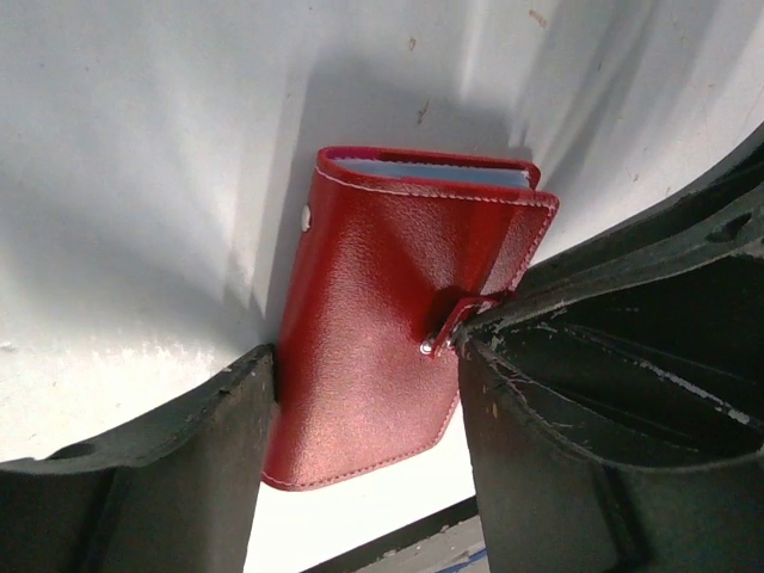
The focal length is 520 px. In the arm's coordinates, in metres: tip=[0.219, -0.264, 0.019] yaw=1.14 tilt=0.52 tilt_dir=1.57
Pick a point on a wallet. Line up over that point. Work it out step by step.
Wallet: pixel (426, 221)
Going straight down, the gripper lands at: (363, 352)
Offset right in the image ~ 0.016 m
Offset up in the image ~ 0.042 m
Image right, in the arm's axes = (cos(yaw), sin(yaw)) = (cos(1.14), sin(1.14)) = (0.418, 0.909)
Image up, in the arm's axes = (-sin(yaw), cos(yaw)) = (-0.909, 0.418)
Move = offset right * image right + offset up * image up = 0.016 * (0.418, 0.909) + 0.042 * (-0.909, 0.418) = (-0.031, 0.032) m
Target = tip + move = (0.219, -0.264) + (-0.031, 0.032) = (0.188, -0.232) m
Length of the move = sqrt((-0.031)**2 + 0.032**2) = 0.045 m
Lined up to begin with (within 0.02 m)? 0.045 >= 0.02, so no
